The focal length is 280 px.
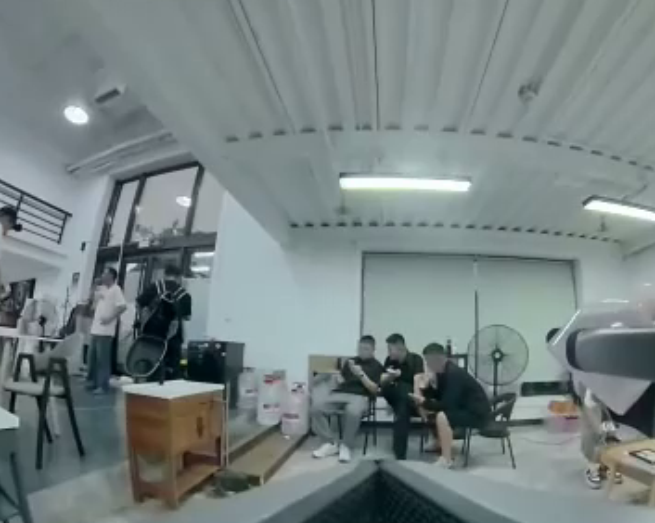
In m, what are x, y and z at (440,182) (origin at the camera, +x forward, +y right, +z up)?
(2.292, 0.950, 0.706)

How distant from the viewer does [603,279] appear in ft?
10.282

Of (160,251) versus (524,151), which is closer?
(524,151)

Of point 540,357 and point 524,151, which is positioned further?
point 540,357

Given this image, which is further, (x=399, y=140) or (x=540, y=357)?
(x=540, y=357)

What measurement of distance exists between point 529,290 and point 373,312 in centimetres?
238.4

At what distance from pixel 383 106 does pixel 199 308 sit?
4014 millimetres

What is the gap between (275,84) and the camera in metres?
1.939

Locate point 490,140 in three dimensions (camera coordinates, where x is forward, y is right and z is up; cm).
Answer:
(209.4, 132.9, 108.5)

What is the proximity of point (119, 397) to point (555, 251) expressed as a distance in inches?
253.33

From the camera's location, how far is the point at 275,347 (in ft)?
12.455

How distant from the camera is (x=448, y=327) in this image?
3554 mm

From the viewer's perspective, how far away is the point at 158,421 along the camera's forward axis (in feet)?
4.430

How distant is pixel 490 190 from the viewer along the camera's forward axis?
2.798 m

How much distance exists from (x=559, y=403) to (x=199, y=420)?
3.970 m

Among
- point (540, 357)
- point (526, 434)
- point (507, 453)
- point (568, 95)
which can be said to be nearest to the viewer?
point (568, 95)

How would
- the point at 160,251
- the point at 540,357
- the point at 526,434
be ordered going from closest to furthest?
the point at 526,434, the point at 540,357, the point at 160,251

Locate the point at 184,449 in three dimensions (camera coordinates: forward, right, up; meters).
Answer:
(1.394, -0.910, -1.087)

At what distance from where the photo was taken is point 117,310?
139.32 inches

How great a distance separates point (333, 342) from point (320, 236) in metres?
1.552

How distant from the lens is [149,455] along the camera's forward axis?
1316mm

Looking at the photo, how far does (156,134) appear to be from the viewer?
5199mm

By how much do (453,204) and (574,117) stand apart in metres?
1.695
